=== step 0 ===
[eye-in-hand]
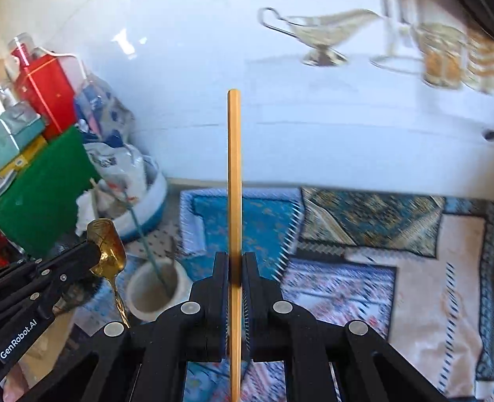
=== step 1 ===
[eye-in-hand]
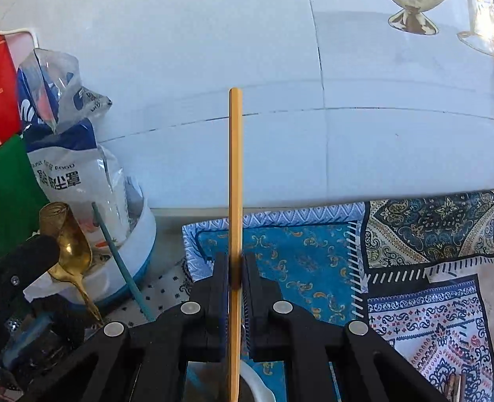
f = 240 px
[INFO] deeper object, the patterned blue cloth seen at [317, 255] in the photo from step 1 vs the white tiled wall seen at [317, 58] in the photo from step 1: The patterned blue cloth.
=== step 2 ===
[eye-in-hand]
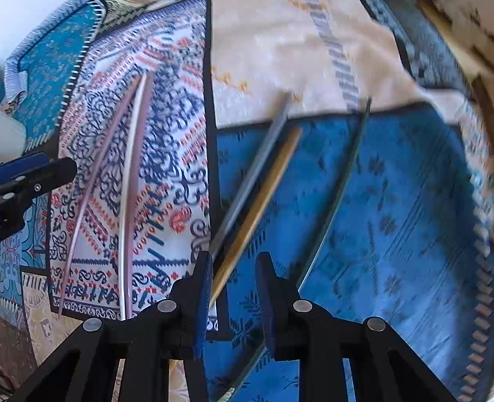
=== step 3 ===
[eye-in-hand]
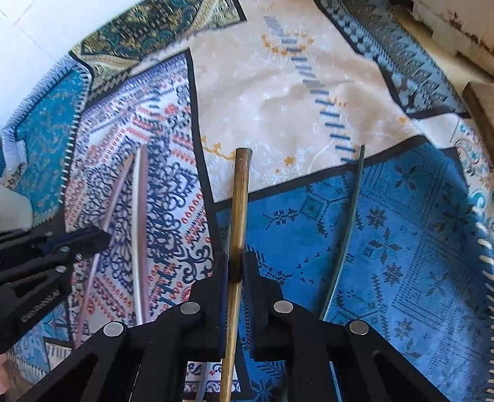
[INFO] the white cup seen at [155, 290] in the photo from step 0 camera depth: 31.2 cm.
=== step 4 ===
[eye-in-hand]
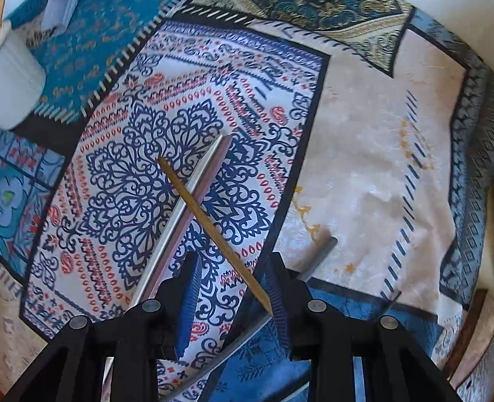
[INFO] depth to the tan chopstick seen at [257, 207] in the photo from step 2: 14.6 cm.
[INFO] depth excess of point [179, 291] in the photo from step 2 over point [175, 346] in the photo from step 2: 2.3 cm.
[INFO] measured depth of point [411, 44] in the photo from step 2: 15.3 cm.
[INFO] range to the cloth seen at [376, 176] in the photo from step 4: 17.4 cm.
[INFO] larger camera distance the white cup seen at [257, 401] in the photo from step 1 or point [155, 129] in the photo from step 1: Point [155, 129] in the photo from step 1.
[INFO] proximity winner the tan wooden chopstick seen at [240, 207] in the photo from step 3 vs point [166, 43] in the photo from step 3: The tan wooden chopstick seen at [240, 207] in the photo from step 3.
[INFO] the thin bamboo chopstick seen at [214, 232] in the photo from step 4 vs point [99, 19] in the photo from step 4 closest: The thin bamboo chopstick seen at [214, 232] in the photo from step 4.
